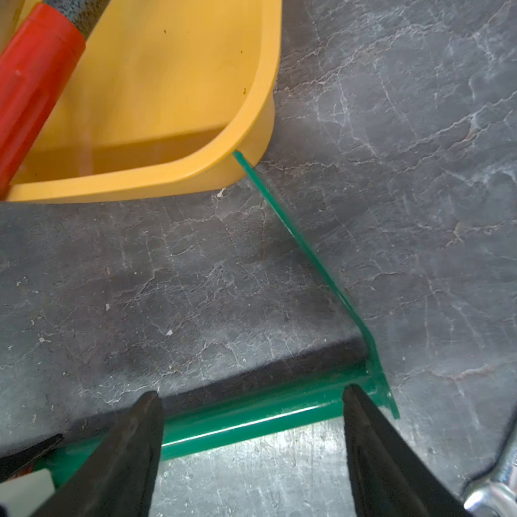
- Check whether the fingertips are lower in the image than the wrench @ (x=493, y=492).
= no
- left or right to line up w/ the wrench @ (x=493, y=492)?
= right
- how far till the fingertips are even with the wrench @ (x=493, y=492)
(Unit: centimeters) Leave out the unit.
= 1.7
